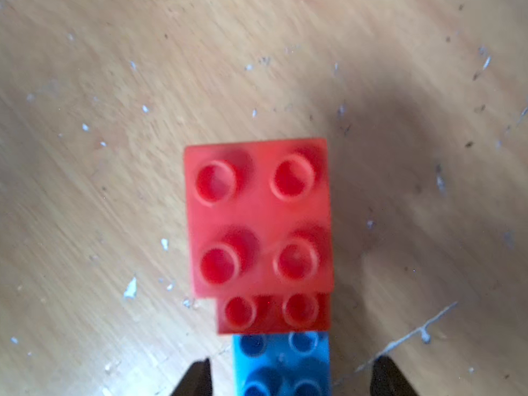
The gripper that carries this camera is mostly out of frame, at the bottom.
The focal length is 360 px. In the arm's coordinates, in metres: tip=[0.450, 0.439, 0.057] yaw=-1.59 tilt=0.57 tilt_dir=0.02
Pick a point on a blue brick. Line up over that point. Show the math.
Blue brick: pixel (284, 383)
Where the gripper would land: (282, 379)
Error right in the image ~ 0.000 m
Error up in the image ~ -0.001 m
Image right, in the arm's axes = (cos(yaw), sin(yaw)) = (cos(-1.59), sin(-1.59)) = (-0.019, -1.000)
Image up, in the arm's axes = (-sin(yaw), cos(yaw)) = (1.000, -0.019)
Move = error right * image right + error up * image up = 0.000 * (-0.019, -1.000) + (-0.001) * (1.000, -0.019) = (-0.001, 0.000) m
New position = tip + move = (0.450, 0.439) + (-0.001, 0.000) = (0.449, 0.439) m
Distance to move = sqrt((-0.001)**2 + 0.000**2) = 0.001 m
Lined up before the move (within 0.02 m)? 0.001 < 0.02, so yes
